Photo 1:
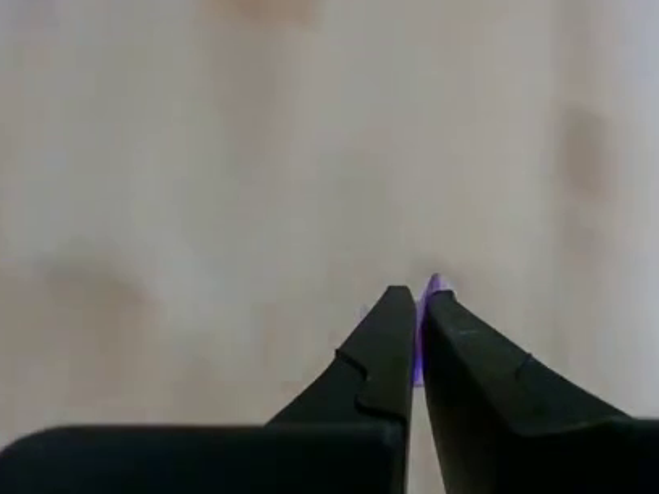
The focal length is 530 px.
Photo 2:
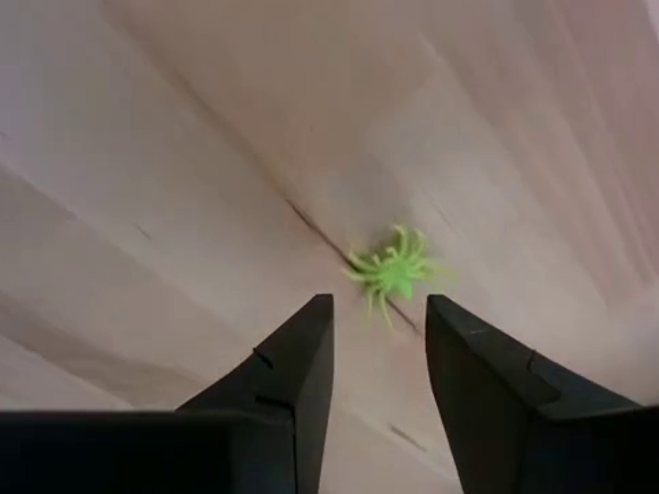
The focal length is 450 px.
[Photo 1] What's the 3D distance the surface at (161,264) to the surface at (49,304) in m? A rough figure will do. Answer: Somewhere around 0.03 m.
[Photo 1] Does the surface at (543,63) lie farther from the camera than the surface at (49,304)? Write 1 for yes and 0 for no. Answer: 1
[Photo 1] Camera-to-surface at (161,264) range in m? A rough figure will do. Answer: 0.17 m, roughly.
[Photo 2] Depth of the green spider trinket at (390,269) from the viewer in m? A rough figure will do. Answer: Approximately 0.13 m.
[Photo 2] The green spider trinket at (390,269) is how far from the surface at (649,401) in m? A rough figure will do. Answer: It comes to 0.13 m.
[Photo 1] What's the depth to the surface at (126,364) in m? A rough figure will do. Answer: Maybe 0.17 m.
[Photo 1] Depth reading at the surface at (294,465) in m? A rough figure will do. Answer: 0.04 m, roughly.
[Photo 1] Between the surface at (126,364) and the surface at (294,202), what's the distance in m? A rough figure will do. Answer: I get 0.07 m.
